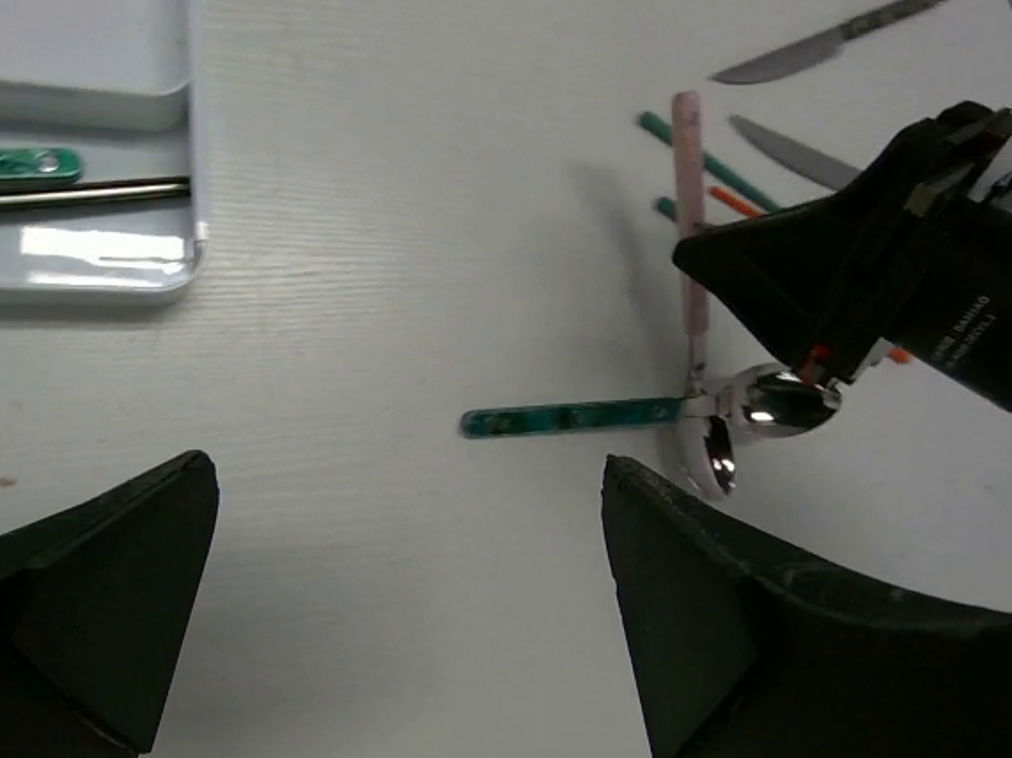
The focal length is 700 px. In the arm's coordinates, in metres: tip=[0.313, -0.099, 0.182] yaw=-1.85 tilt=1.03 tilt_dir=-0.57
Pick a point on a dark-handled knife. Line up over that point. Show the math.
Dark-handled knife: at (809, 52)
Where the gripper would land: (256, 457)
Gap right in the image ~ 0.336 m
Gap up in the image ~ 0.255 m
Image right, in the arm's axes = (cos(yaw), sin(yaw)) = (cos(-1.85), sin(-1.85)) = (-0.276, -0.961)
Image up, in the arm's axes = (-sin(yaw), cos(yaw)) = (0.961, -0.276)
Move = gap right * image right + gap up * image up = 0.336 * (-0.276, -0.961) + 0.255 * (0.961, -0.276) = (0.152, -0.393) m
Target = tip + move = (0.313, -0.099) + (0.152, -0.393) = (0.465, -0.492) m
Length of the move = sqrt(0.152**2 + (-0.393)**2) = 0.421 m
Lined up to begin with (within 0.02 m)? 0.421 >= 0.02, so no
